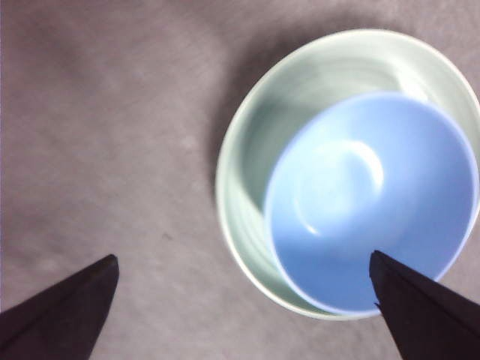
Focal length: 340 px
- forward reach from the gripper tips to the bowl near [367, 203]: 13 cm
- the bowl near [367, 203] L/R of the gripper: Right
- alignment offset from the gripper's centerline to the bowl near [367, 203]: Right by 9 cm, down by 4 cm
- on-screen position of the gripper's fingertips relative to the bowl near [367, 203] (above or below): Below
